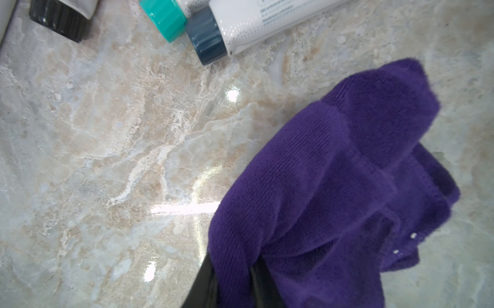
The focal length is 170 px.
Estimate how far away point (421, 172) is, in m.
0.130
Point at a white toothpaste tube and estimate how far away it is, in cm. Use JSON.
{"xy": [234, 23], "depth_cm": 10.7}
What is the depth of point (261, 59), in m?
0.134
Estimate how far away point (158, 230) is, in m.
0.176
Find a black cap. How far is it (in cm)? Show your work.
Location: (201, 27)
Edge pixels: (191, 42), (219, 29)
Apparent span = sqrt((219 - 191)^2 + (42 - 29)^2) = 31 px
True span ≈ 1.9 cm
Distance from the camera = focal length * true span / apparent span = 170 * 1.9 / 31 = 10.4 cm
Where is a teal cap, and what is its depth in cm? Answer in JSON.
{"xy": [163, 11], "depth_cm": 10.9}
